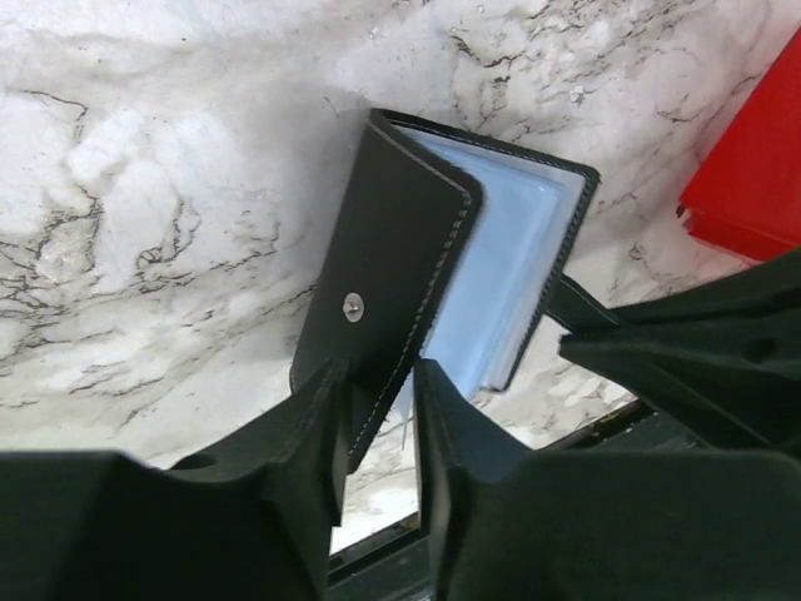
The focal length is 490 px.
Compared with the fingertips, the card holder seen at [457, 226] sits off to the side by 2.0 cm right.
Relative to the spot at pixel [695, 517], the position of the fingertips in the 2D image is higher.
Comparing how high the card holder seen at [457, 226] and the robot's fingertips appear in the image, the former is higher.
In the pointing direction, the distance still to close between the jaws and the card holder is 1.1 cm.
